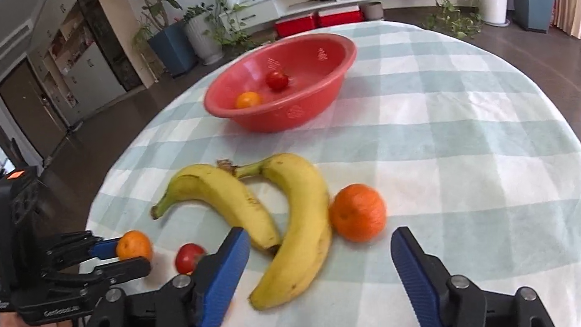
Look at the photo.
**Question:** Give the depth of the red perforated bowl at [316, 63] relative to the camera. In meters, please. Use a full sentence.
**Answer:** The red perforated bowl at [316, 63] is at a depth of 0.344 meters.

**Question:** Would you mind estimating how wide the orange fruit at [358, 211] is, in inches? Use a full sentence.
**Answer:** The orange fruit at [358, 211] measures 1.5 inches across.

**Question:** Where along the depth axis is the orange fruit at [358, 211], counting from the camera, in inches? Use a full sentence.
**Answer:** The orange fruit at [358, 211] is at a depth of 6.1 inches.

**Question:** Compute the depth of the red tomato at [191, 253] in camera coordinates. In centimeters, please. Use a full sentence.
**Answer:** The depth of the red tomato at [191, 253] is 17.4 centimeters.

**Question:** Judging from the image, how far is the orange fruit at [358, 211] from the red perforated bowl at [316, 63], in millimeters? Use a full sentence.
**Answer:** The orange fruit at [358, 211] and the red perforated bowl at [316, 63] are 258 millimeters apart.

